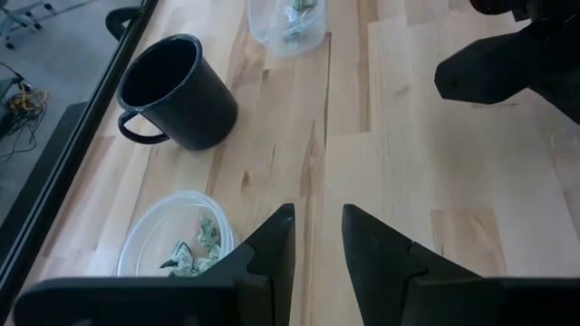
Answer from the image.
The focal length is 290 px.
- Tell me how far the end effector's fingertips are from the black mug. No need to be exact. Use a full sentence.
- Measured at the fingertips, my distance to the black mug is 0.22 metres.
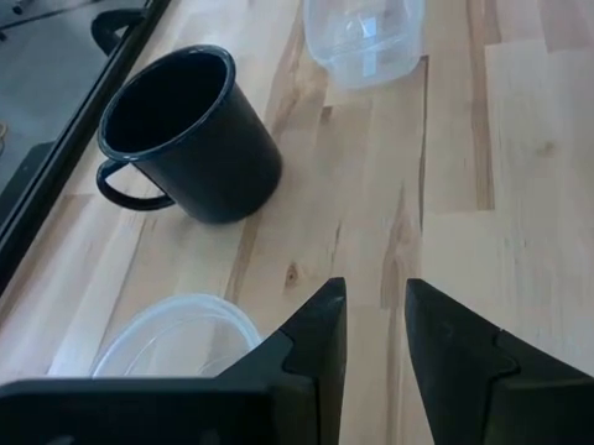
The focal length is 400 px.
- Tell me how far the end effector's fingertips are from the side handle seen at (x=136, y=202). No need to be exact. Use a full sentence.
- Measured at the fingertips, my distance to the side handle seen at (x=136, y=202) is 0.26 metres.
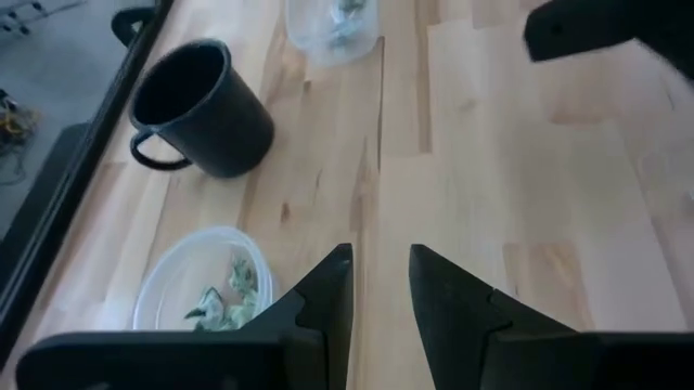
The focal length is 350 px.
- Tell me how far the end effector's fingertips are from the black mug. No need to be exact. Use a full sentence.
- Measured at the fingertips, my distance to the black mug is 0.22 metres.
